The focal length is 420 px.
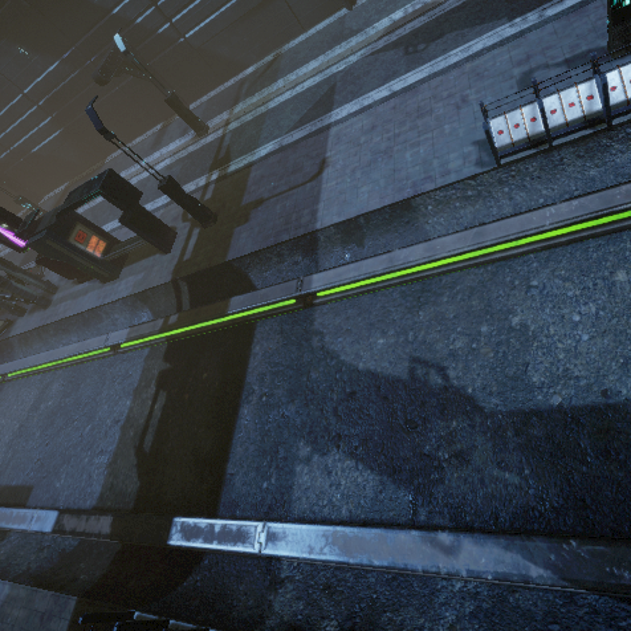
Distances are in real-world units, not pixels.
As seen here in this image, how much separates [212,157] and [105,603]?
17434 mm

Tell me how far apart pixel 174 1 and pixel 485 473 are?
25.3 meters

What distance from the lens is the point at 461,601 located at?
7656 mm

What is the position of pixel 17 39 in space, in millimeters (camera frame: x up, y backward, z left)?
(15940, -24062, 17006)

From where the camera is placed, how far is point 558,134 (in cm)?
940

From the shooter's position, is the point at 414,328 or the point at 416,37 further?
the point at 416,37

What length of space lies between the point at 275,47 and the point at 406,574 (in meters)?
24.7

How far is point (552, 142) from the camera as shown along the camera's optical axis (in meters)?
9.44

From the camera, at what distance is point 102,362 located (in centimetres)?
1918

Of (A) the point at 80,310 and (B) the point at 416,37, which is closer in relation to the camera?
(B) the point at 416,37

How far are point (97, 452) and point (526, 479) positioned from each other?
14542 millimetres

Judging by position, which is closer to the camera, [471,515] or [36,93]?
[471,515]

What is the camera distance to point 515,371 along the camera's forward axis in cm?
892

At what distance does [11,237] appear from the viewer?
1935 cm

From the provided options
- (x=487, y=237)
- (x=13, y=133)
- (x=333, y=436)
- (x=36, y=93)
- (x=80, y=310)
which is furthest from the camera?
(x=13, y=133)

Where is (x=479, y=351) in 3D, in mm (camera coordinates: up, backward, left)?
(-793, -9562, -3749)

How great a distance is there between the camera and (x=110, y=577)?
12380 millimetres

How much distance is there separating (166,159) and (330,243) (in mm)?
15432

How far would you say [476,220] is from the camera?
1093 centimetres

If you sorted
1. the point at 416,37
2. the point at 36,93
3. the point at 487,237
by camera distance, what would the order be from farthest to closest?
1. the point at 36,93
2. the point at 416,37
3. the point at 487,237

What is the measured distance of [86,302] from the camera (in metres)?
20.5

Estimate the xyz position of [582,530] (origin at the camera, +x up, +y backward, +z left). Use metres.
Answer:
(-3.58, -7.19, -4.50)

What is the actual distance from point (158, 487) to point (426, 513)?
8561mm
